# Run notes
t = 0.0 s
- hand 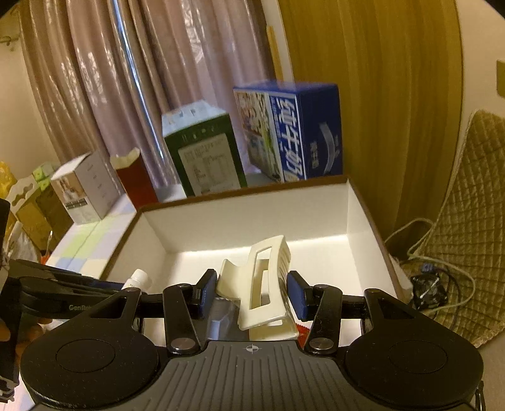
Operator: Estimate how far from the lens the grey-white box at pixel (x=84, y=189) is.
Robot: It's about 21.6 inches away.
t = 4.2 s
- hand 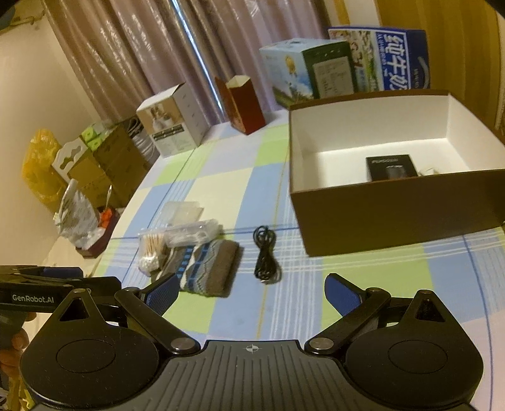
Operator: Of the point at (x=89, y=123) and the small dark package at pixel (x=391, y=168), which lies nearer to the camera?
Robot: The small dark package at pixel (x=391, y=168) is closer to the camera.
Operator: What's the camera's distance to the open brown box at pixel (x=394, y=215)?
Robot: 9.2 inches or so.
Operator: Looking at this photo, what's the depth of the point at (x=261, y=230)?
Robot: It's roughly 14.7 inches from the lens.
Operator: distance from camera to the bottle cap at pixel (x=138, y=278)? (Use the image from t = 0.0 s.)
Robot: The bottle cap at pixel (x=138, y=278) sits about 9.4 inches away.
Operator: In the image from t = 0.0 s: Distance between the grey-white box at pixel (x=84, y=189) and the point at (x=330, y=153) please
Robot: It's about 25.1 inches.
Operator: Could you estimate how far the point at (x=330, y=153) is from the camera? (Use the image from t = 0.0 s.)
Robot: It's roughly 15.7 inches from the lens.
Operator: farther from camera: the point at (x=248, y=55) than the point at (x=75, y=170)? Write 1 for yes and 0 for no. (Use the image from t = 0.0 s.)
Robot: 1
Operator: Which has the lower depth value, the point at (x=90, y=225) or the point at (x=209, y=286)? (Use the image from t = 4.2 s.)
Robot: That's the point at (x=209, y=286).
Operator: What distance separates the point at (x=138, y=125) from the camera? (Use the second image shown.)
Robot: Estimated at 53.3 inches.
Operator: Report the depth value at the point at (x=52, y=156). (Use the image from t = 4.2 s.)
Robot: It's about 41.4 inches away.
